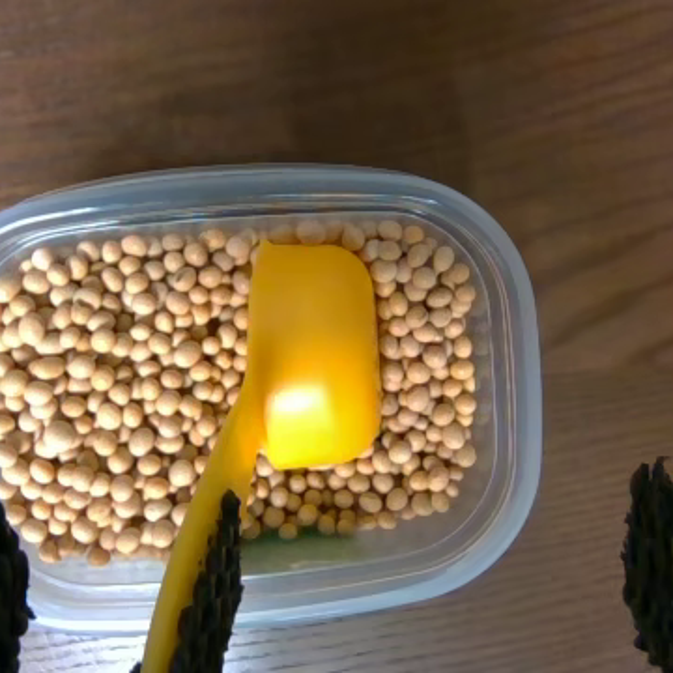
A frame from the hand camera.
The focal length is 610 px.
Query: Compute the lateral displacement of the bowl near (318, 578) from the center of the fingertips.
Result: Right by 3 mm
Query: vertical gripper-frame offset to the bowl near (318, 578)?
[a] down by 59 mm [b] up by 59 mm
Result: a
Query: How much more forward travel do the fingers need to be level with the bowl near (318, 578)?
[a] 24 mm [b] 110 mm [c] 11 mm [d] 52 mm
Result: d
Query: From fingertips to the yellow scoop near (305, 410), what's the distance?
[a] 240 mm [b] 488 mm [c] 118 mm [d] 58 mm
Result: d
